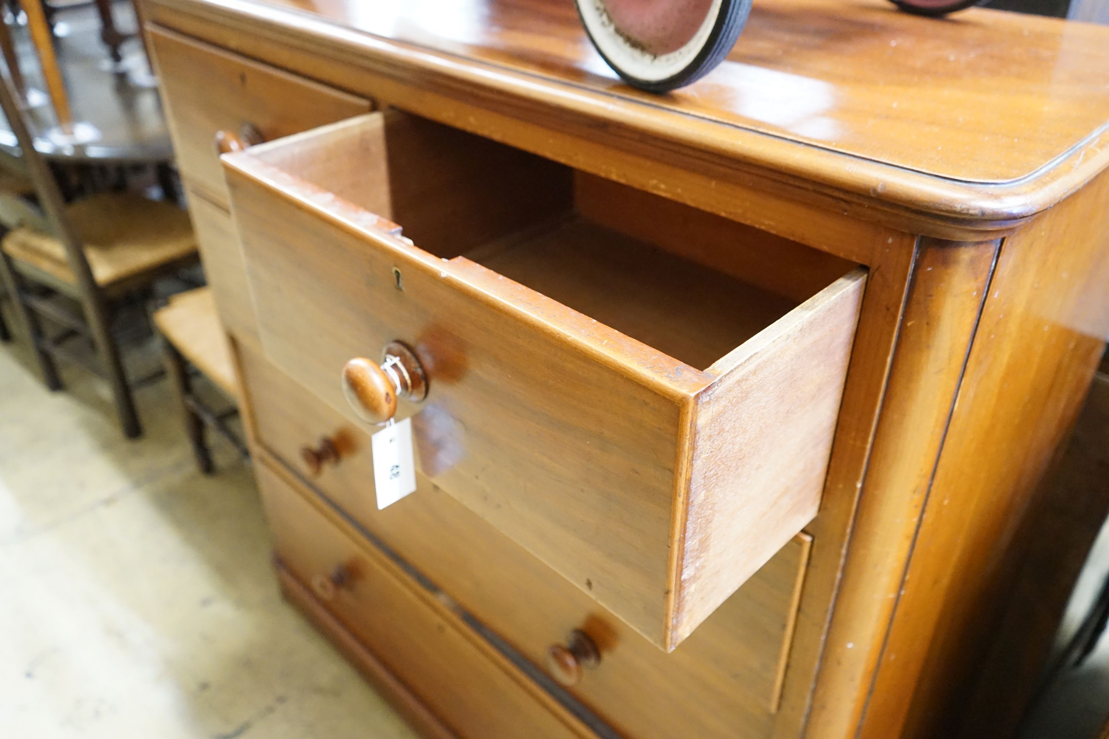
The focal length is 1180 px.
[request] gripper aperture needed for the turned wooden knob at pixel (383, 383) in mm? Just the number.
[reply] 47
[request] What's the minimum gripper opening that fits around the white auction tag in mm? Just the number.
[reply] 32
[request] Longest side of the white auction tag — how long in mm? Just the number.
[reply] 64
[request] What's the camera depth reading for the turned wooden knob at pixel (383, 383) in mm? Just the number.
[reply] 853
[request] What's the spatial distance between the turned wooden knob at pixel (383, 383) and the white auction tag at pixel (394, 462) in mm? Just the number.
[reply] 98
